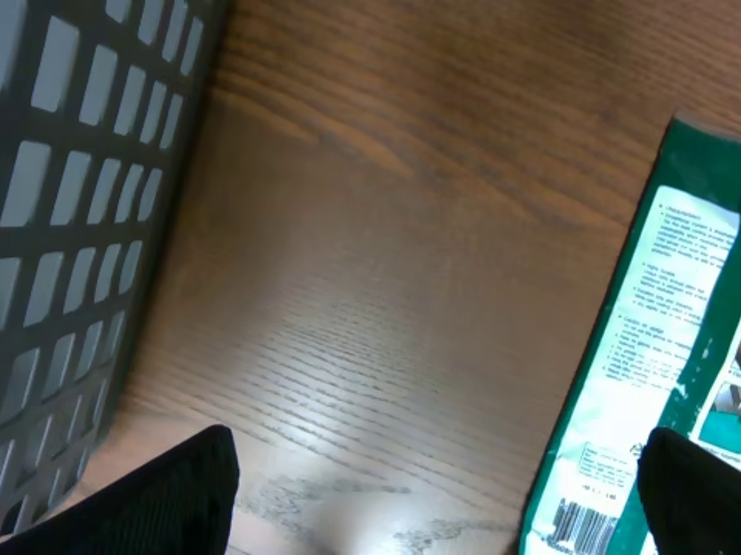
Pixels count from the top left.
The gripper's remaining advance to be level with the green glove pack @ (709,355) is 17 cm.
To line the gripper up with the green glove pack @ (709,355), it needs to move 16 cm right.
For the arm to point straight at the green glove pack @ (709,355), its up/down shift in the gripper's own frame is 10 cm down.
